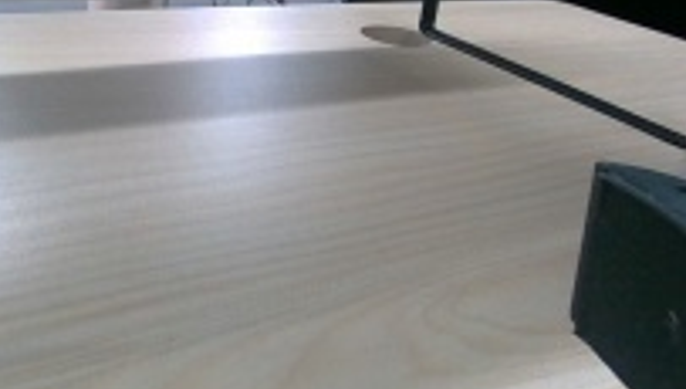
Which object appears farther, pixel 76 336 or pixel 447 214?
pixel 447 214

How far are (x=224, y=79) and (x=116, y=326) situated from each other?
0.605 feet

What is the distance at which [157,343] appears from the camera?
0.17 meters

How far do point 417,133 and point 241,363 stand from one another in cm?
16.8

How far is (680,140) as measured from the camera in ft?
1.17

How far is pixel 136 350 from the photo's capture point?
169mm

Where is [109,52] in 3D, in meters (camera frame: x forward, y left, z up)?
(0.343, 0.114, 0.069)

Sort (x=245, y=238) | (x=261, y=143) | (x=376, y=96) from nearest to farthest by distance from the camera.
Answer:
(x=245, y=238), (x=261, y=143), (x=376, y=96)

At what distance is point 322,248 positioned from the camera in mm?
223

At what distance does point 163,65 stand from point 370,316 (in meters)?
0.19

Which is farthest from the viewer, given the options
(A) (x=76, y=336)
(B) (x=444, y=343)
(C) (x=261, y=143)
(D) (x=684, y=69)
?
(D) (x=684, y=69)

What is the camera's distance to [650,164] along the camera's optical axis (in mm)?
330

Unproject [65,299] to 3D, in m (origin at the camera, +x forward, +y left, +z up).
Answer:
(0.179, 0.070, -0.027)

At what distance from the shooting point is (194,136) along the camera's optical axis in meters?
0.28

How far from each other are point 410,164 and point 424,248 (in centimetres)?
6.1

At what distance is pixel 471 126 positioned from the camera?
333mm

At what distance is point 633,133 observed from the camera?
14.20 inches

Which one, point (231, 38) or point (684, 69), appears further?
point (684, 69)

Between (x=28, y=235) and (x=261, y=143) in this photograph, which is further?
(x=261, y=143)

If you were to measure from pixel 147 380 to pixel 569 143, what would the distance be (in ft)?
0.76

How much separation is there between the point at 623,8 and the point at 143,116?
3.577 ft

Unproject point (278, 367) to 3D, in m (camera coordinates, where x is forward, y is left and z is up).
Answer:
(0.174, 0.016, -0.040)

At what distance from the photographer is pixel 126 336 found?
0.17 m
